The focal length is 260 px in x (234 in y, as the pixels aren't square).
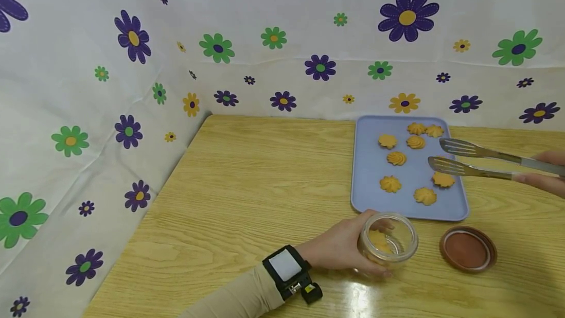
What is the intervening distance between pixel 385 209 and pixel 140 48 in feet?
1.96

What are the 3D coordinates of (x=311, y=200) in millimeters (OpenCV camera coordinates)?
(61, 95, 542)

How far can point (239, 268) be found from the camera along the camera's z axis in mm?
476

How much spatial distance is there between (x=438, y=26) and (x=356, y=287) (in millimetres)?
531

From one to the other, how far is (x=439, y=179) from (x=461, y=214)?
0.276 feet

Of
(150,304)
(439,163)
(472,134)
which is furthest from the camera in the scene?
(472,134)

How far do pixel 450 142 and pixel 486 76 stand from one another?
0.798 ft

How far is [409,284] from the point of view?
409 millimetres

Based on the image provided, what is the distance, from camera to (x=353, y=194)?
528mm

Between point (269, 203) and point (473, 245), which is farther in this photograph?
point (269, 203)

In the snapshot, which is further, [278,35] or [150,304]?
[278,35]

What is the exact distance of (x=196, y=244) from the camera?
522 millimetres

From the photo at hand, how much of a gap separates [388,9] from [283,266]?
1.671ft

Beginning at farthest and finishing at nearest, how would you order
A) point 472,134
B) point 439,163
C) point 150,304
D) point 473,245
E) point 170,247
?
point 472,134 > point 170,247 > point 150,304 > point 473,245 > point 439,163

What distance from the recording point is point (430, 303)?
0.39 metres

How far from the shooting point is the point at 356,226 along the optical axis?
0.41 m

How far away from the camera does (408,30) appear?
1.548 feet

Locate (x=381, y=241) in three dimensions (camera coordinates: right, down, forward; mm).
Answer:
(172, 159, 438)

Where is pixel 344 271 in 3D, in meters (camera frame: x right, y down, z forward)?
(0.107, 0.214, 0.440)

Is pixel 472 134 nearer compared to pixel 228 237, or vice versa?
pixel 228 237

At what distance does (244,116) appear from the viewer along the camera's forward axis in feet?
2.48

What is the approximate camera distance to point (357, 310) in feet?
1.30

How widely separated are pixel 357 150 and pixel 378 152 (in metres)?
0.05
